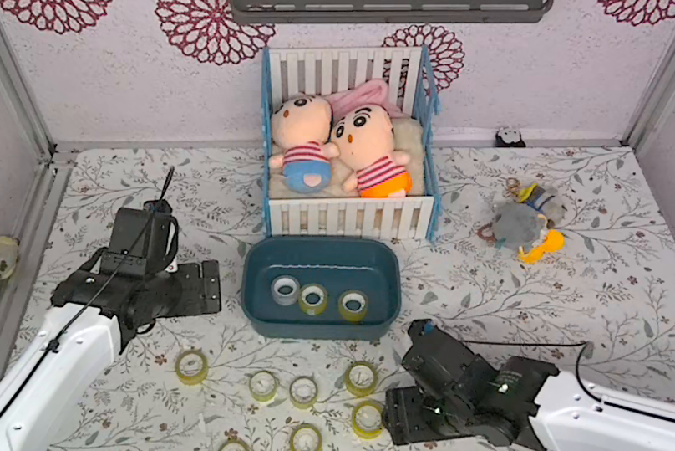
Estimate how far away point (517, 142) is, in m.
1.26
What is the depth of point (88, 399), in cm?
91.6
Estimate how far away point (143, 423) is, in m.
0.89
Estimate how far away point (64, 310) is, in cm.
57.4
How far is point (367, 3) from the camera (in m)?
0.96
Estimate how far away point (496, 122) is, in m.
1.27
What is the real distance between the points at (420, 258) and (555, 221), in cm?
24.7
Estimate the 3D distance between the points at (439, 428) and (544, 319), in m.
0.35
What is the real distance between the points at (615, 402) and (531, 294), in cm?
50.4
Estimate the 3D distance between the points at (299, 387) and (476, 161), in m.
0.58
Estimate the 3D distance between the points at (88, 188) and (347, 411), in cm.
63.9
